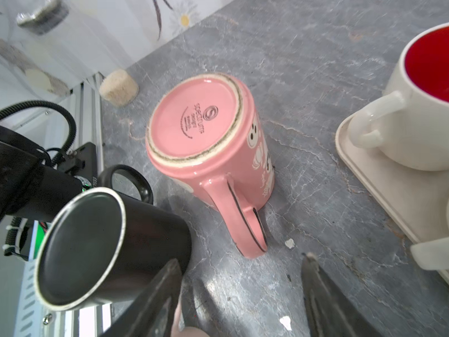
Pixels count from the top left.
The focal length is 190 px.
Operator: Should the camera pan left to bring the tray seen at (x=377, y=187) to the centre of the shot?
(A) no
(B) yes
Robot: A
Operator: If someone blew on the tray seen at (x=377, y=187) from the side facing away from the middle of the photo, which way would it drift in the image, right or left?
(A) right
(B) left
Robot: B
